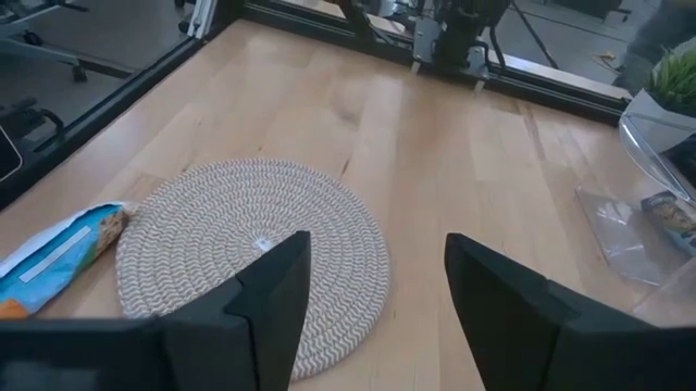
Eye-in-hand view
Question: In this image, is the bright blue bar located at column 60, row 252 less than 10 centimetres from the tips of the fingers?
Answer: No.

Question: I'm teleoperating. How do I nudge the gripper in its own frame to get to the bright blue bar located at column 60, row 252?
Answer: Left: 19.0 centimetres, down: 5.5 centimetres, forward: 9.6 centimetres.

